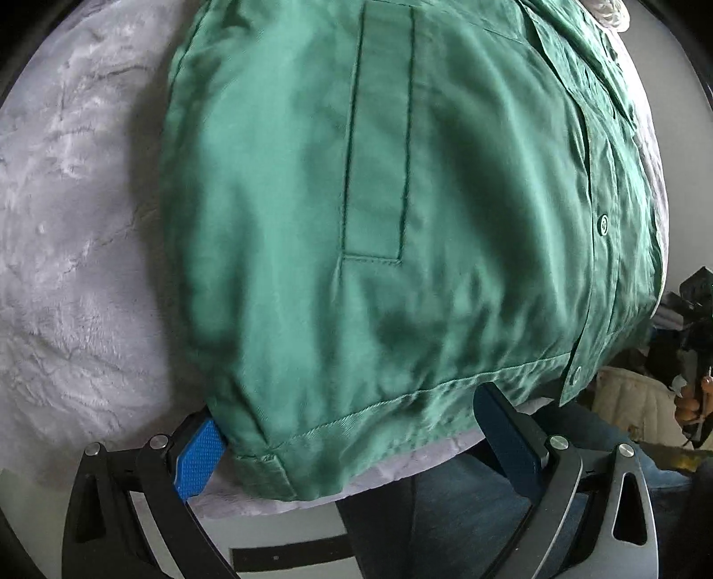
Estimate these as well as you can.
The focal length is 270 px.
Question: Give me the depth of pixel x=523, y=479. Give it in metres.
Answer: 0.062 m

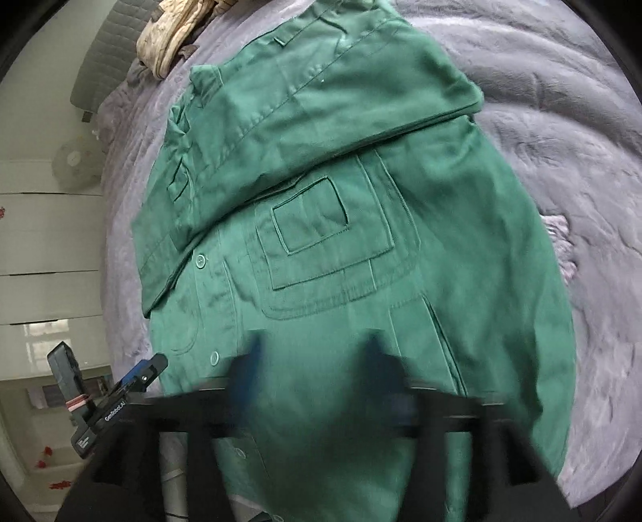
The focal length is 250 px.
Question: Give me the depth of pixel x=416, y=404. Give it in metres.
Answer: 0.071 m

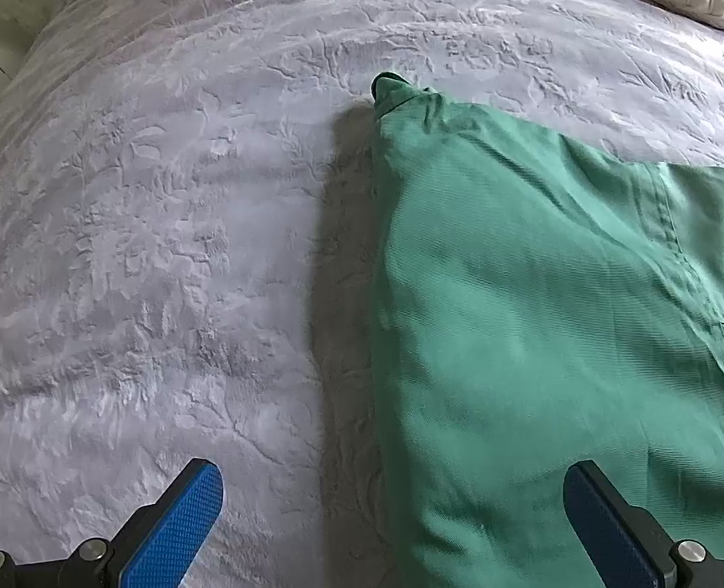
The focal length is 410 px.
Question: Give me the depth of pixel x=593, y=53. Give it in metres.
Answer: 0.290 m

